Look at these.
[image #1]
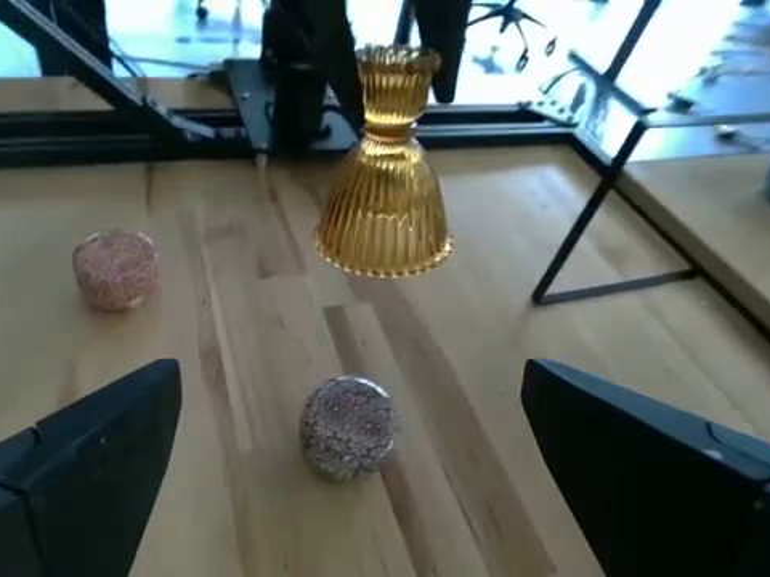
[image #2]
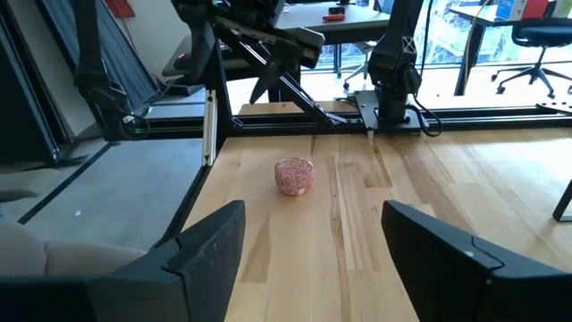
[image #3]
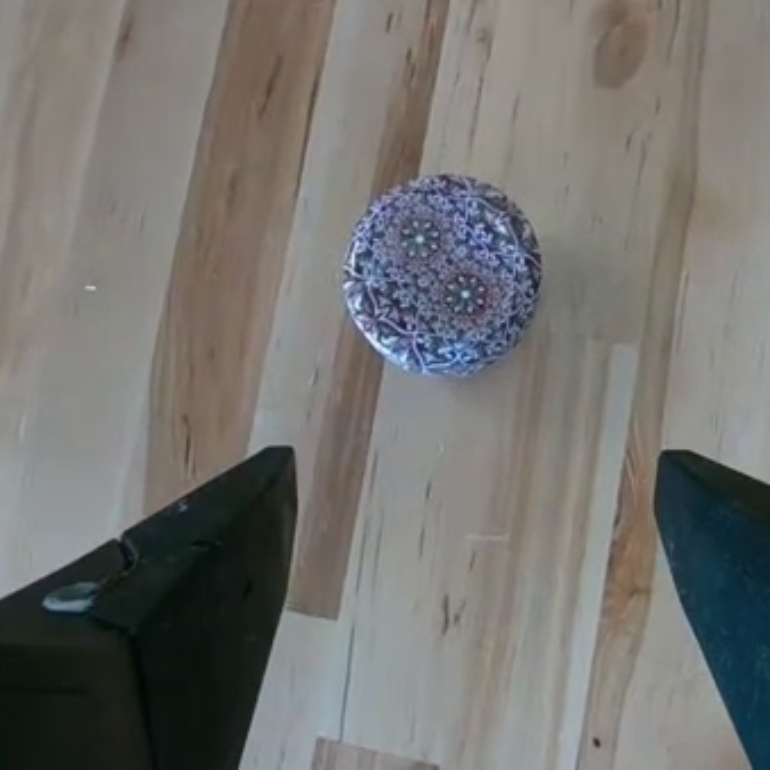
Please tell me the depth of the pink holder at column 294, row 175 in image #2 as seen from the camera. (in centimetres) approx. 44.2cm
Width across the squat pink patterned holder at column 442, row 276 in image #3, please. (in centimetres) approx. 6.1cm
